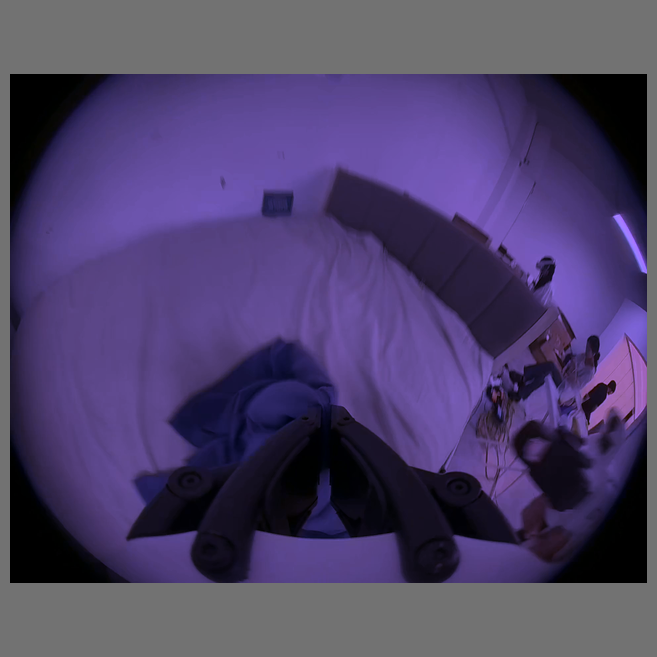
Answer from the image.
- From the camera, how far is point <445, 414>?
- 13.8 inches
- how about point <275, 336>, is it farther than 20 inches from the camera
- no
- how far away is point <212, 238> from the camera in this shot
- 20.4 inches
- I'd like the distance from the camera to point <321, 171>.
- 32.4 inches
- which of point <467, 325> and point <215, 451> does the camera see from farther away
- point <467, 325>
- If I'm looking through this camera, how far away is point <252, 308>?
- 14.6 inches
